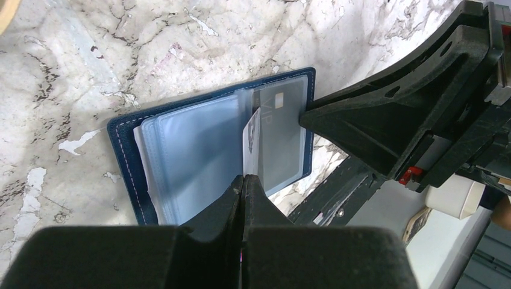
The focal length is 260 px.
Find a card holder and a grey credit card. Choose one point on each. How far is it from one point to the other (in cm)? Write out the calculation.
Card holder: pixel (123, 123), depth ≈ 12.9 cm
Grey credit card: pixel (281, 96), depth ≈ 19.5 cm
Offset across the image ≈ 8.8 cm
Depth offset = 19.5 - 12.9 = 6.6 cm
Distance = sqrt(offset across the image^2 + depth offset^2) = sqrt(8.8^2 + 6.6^2) = 11.0 cm
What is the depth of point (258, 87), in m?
0.179
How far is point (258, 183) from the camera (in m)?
0.126
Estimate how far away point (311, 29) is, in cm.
19.8
